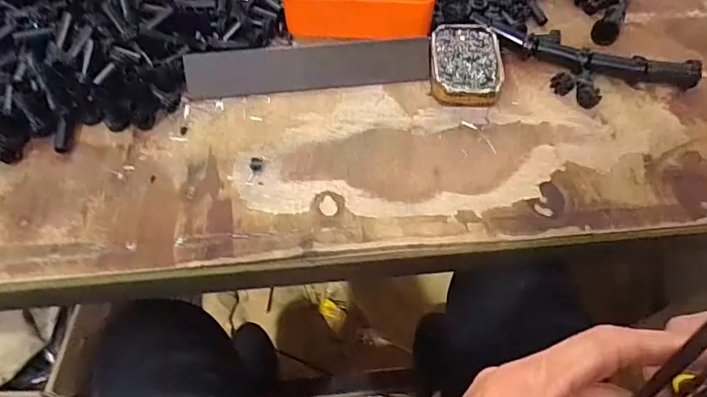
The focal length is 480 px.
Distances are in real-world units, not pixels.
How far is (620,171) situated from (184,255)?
0.346 metres

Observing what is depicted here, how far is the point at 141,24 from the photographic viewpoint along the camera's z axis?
43.4 centimetres

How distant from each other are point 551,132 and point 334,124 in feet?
0.609

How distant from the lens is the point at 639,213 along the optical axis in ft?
1.195

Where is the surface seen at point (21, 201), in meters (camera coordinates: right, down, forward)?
(-0.256, 0.002, 0.368)

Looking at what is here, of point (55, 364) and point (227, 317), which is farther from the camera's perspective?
point (227, 317)

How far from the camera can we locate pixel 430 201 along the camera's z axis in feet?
1.226

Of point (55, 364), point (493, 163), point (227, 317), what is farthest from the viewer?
point (227, 317)

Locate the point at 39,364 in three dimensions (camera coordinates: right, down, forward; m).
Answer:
(-0.542, 0.286, 0.825)

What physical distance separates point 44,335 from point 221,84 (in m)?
0.663

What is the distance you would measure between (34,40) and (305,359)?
2.652ft

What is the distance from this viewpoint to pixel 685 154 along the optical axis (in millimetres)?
394

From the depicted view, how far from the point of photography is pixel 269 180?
1.257ft

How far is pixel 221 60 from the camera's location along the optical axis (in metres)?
0.416

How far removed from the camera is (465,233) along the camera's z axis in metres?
0.357

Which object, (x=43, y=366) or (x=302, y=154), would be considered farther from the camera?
(x=43, y=366)

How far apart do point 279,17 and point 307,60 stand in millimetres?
76

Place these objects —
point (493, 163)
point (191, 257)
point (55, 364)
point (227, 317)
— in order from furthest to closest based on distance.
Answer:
point (227, 317) → point (55, 364) → point (493, 163) → point (191, 257)

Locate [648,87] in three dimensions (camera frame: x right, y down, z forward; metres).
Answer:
(0.269, -0.101, 0.436)

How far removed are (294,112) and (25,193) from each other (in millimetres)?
221

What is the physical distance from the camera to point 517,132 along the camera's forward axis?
41.0 centimetres

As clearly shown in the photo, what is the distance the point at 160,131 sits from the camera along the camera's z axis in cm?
40.2

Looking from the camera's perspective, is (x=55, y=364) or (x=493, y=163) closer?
(x=493, y=163)
